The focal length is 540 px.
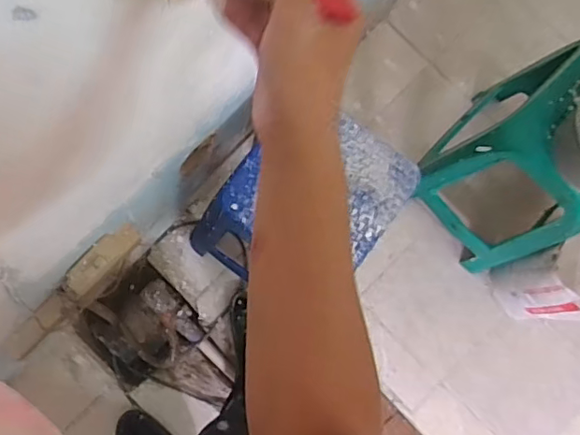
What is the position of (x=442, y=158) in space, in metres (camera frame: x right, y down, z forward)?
(0.300, -0.113, 1.230)

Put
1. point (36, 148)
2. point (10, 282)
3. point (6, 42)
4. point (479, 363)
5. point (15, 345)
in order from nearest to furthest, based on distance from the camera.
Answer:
point (6, 42)
point (36, 148)
point (10, 282)
point (15, 345)
point (479, 363)

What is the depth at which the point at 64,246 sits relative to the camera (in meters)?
0.82

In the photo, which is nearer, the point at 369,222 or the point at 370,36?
the point at 369,222

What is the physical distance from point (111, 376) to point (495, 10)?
1344 millimetres

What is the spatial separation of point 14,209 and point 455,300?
117.0 centimetres

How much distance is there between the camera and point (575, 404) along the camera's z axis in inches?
56.91

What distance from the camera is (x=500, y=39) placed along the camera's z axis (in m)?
1.51

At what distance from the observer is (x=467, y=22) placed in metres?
1.56

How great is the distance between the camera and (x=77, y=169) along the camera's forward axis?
0.65 m

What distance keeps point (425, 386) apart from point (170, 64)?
1.12m

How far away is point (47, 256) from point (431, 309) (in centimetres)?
99.7

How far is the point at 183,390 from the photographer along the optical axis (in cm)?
129.5

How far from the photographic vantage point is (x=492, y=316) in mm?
1460

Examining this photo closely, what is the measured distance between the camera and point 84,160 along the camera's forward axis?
2.112ft

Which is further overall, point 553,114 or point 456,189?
point 456,189

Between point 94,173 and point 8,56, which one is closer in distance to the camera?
point 8,56

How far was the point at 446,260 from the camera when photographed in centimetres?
144.5

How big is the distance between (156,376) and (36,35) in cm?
108.9

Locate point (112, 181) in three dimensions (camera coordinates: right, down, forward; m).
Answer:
(-0.273, -0.052, 0.792)

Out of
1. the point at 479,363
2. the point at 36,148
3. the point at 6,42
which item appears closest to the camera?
the point at 6,42

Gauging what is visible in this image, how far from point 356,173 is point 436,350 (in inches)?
26.22

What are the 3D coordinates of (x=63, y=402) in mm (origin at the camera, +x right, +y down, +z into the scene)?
(-573, 468, 1235)
